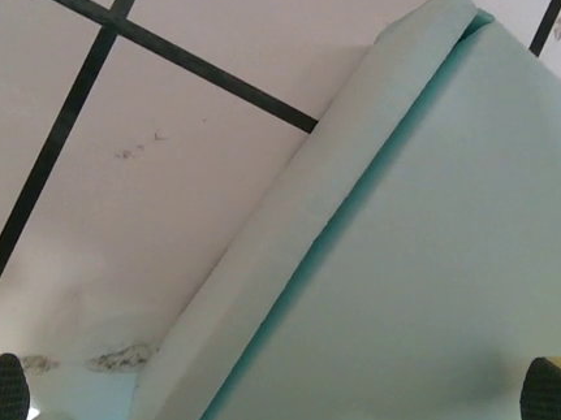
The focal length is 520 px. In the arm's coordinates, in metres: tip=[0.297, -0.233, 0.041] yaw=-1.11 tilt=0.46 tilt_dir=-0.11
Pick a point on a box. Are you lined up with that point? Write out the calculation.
Box: pixel (465, 268)
Where the gripper would land: (236, 319)
Offset right in the picture ≈ 0.033 m
Offset up in the picture ≈ 0.020 m
Picture right, in the arm's axes = (cos(yaw), sin(yaw)) = (cos(-1.11), sin(-1.11)) = (0.445, -0.896)
Picture up, in the arm's axes = (-sin(yaw), cos(yaw)) = (0.896, 0.445)
Move = offset right × picture right + offset up × picture up = 0.033 × (0.445, -0.896) + 0.020 × (0.896, 0.445) = (0.033, -0.021) m
Target = tip + move = (0.297, -0.233) + (0.033, -0.021) = (0.330, -0.254) m
Distance to move = √(0.033² + (-0.021)²) = 0.039 m
Lined up (within 0.02 m)? 0.039 ≥ 0.02, so no
